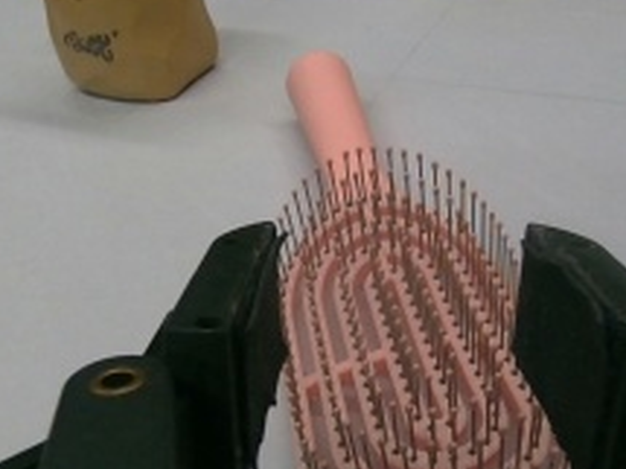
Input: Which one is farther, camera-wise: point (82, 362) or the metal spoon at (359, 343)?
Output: I can't see the metal spoon here.
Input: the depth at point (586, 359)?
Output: From the look of it, point (586, 359) is 7.7 cm from the camera.
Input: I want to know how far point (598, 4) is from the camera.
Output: Point (598, 4) appears at a camera distance of 35.5 cm.
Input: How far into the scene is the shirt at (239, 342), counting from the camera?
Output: This photo doesn't show any shirt.
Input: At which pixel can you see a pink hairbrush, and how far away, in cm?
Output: (394, 359), 16.7 cm
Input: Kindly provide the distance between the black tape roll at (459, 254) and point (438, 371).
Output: There isn't a black tape roll in this view.
